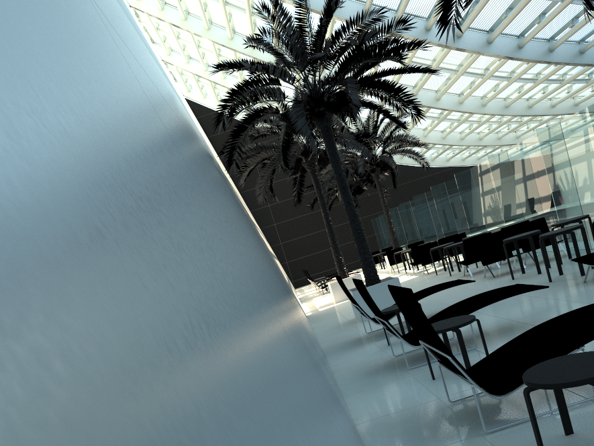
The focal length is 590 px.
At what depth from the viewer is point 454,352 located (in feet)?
21.9

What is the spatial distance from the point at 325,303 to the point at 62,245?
1860cm

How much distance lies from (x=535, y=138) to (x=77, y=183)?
1387cm

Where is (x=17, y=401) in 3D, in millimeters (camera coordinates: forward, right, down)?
(333, -164, 103)

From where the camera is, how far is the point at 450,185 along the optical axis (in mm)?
20178

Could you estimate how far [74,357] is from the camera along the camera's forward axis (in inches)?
17.4

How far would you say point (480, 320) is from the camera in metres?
8.16

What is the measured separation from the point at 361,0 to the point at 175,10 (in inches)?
360

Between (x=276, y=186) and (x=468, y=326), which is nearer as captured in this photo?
(x=468, y=326)

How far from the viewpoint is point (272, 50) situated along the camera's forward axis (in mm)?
11459

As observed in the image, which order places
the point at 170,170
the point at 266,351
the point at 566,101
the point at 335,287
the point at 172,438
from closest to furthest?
the point at 172,438 < the point at 266,351 < the point at 170,170 < the point at 335,287 < the point at 566,101

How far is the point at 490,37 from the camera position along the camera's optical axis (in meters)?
18.7

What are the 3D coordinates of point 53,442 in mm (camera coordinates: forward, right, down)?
(338, -148, 131)

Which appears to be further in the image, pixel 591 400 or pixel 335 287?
pixel 335 287

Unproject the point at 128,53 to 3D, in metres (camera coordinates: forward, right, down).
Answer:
(3.81, -1.02, -1.00)

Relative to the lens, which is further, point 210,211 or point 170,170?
point 210,211

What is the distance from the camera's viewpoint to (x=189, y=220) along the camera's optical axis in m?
1.75

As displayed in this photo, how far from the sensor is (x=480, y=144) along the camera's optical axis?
31099 millimetres

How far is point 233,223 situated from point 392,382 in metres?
2.85

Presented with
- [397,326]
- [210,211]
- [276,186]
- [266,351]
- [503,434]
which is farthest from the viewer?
[276,186]

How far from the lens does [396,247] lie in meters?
25.8

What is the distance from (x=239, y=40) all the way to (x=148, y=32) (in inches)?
286

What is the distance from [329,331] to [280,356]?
10064 mm
